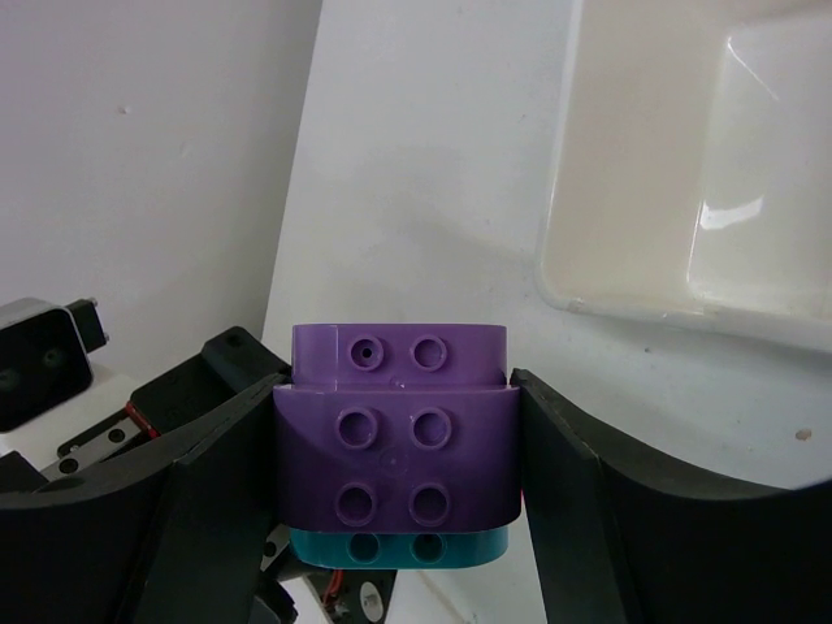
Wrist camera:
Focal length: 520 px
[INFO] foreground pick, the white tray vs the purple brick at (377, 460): purple brick
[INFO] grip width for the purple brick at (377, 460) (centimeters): 3.1
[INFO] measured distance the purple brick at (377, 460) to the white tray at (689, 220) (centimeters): 19.3
